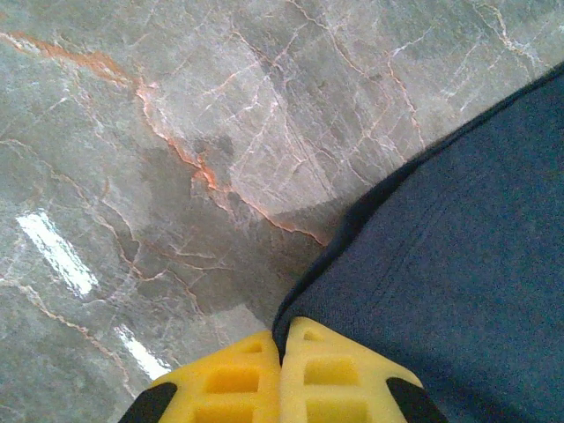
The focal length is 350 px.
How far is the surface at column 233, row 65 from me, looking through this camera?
12.6 cm

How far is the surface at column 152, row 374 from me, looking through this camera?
13.2 cm

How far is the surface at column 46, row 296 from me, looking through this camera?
12.0 cm

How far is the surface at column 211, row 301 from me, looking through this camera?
13.4 cm

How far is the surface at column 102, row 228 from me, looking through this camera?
12.2 cm

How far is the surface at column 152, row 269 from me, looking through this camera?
12.8 cm

